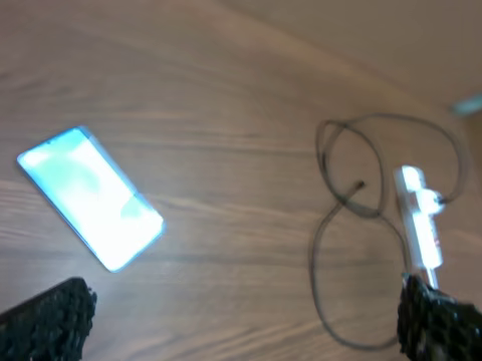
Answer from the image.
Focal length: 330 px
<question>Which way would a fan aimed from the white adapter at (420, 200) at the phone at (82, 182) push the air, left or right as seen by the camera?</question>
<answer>Left</answer>
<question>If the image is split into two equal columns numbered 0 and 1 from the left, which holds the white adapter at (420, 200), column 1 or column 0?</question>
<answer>Column 1</answer>
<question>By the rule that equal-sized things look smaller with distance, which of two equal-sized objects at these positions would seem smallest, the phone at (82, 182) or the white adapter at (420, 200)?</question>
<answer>The white adapter</answer>
